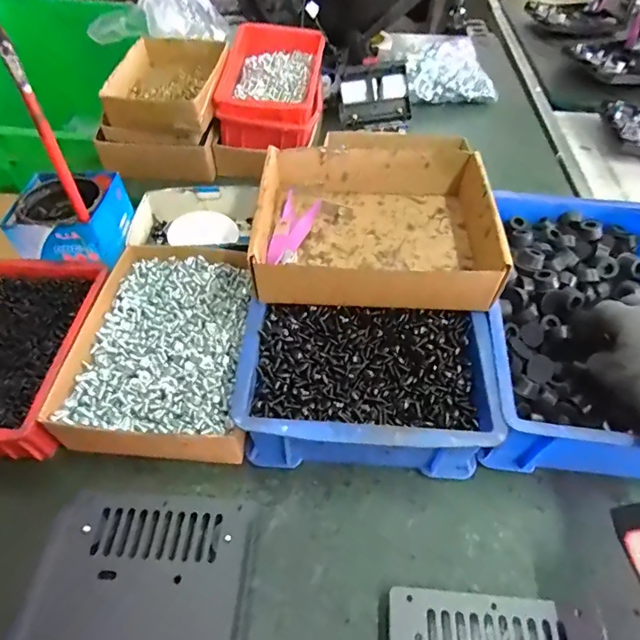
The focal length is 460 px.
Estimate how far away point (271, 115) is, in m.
0.639
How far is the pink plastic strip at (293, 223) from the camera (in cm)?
46.4
